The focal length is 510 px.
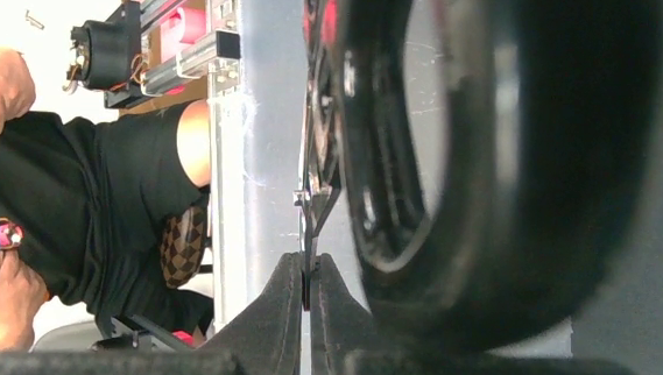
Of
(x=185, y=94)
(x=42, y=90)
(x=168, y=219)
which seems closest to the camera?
(x=185, y=94)

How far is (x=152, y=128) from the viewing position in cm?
88.3

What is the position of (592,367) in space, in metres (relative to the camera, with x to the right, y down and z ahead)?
(0.017, 0.012, 0.033)

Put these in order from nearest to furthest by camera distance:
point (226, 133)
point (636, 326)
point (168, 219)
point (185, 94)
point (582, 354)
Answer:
point (636, 326), point (582, 354), point (226, 133), point (185, 94), point (168, 219)

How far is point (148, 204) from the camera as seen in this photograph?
92.0 centimetres

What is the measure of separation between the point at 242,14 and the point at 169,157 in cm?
37.3

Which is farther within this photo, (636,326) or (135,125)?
(135,125)

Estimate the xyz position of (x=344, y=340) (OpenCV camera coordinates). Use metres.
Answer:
(0.002, 0.024, 0.080)

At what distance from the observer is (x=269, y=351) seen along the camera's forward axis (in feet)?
0.25

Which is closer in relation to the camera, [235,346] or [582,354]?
[235,346]

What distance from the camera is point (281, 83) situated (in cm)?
53.0

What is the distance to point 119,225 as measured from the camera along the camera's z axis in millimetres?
938

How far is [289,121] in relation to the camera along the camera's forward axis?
52.0 centimetres

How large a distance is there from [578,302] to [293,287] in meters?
0.24

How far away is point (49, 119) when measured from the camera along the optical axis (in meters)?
0.92

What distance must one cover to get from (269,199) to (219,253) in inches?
5.95

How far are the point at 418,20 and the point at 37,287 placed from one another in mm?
790

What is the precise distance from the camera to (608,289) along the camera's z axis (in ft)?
0.91

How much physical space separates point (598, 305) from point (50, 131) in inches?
36.88

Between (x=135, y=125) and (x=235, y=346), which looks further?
(x=135, y=125)

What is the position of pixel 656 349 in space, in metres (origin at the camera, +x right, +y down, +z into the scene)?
(0.167, 0.084, 0.262)

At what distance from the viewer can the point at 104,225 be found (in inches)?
36.48

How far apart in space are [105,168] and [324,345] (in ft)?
3.13
